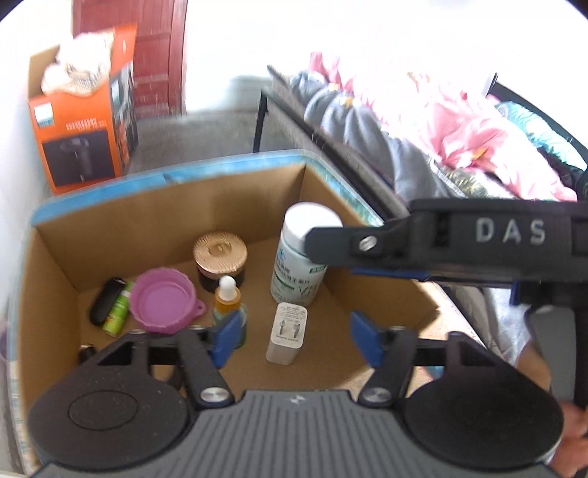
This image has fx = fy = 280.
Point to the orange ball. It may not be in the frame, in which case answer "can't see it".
can't see it

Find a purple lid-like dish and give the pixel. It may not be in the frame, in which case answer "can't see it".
(163, 300)

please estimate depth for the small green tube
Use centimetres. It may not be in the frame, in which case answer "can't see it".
23.1

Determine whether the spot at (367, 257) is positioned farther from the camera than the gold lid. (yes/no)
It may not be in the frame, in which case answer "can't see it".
no

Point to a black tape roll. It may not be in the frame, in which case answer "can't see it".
can't see it

